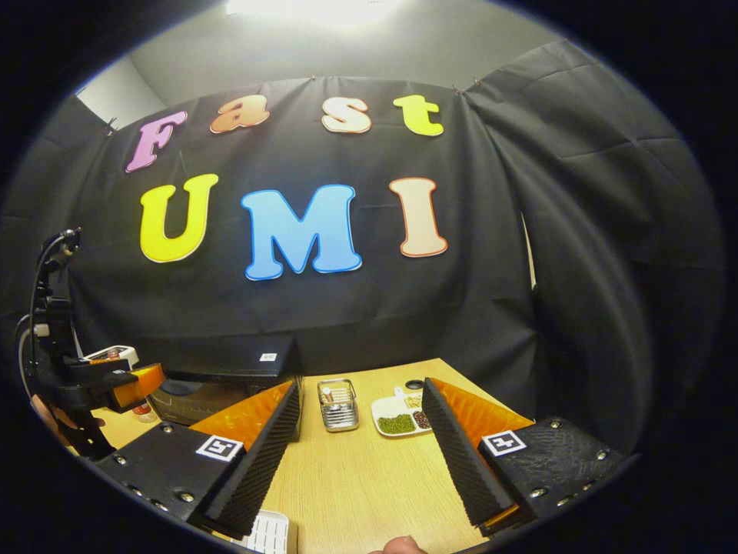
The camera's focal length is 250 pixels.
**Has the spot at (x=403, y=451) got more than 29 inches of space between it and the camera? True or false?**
false

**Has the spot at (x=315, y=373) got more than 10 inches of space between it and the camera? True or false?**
true

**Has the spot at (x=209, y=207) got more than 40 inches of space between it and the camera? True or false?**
false

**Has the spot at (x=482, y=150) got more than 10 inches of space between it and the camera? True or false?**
true

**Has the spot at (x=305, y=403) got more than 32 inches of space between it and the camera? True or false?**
false

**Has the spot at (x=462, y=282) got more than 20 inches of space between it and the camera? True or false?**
true

